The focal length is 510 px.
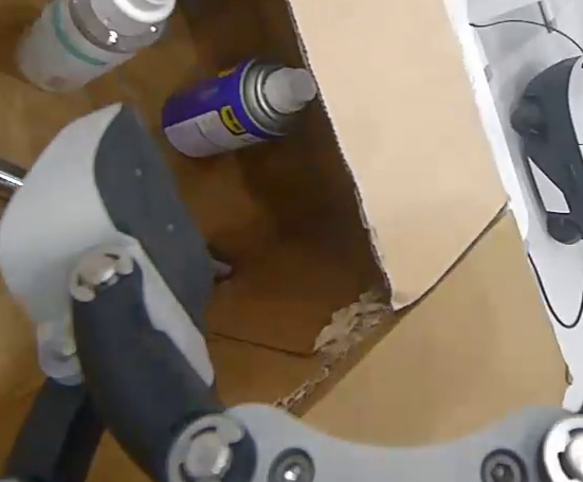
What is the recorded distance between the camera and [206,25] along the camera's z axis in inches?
12.39

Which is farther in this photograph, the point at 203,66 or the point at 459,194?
the point at 203,66

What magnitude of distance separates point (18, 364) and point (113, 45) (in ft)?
0.534

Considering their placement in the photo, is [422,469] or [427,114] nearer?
[422,469]

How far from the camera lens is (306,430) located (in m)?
0.071

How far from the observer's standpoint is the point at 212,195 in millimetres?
345

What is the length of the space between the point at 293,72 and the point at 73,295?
0.631 feet

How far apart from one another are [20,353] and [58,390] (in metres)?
0.212

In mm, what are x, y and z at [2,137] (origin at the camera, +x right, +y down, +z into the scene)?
(-143, -52, 272)

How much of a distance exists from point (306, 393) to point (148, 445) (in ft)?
0.434

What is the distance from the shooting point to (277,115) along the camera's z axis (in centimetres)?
25.7

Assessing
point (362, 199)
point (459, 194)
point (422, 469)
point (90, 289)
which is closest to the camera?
point (422, 469)

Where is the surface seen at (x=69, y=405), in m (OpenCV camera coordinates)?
(-0.035, 0.025, 0.095)

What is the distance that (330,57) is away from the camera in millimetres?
197

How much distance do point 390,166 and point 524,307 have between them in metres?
0.137

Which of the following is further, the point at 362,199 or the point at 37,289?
the point at 362,199

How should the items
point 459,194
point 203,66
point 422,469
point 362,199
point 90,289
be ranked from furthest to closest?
point 203,66 → point 459,194 → point 362,199 → point 90,289 → point 422,469

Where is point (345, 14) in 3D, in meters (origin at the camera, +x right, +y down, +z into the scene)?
(0.021, -0.096, 0.204)

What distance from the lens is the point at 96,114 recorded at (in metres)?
0.107

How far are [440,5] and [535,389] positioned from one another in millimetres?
225

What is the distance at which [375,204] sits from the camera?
0.702ft

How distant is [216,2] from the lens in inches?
11.88

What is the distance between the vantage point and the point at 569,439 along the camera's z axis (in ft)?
0.205
